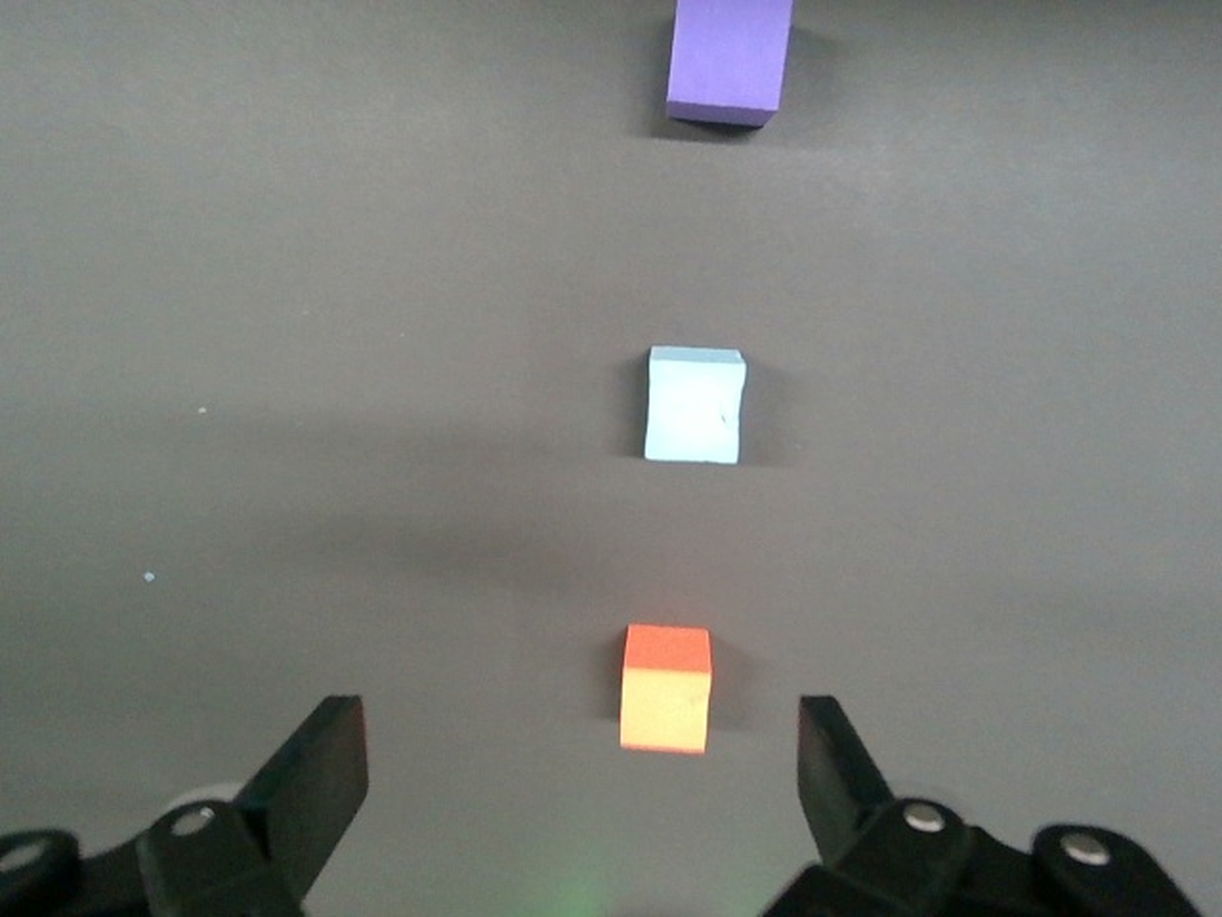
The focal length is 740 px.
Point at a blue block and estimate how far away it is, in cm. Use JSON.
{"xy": [694, 407], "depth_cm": 44.8}
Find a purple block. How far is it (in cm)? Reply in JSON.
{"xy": [730, 58], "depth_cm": 39.2}
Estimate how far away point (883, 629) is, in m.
0.54
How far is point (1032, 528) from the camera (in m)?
0.51
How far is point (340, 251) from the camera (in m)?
0.50
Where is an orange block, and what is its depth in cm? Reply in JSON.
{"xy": [665, 688], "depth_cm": 50.3}
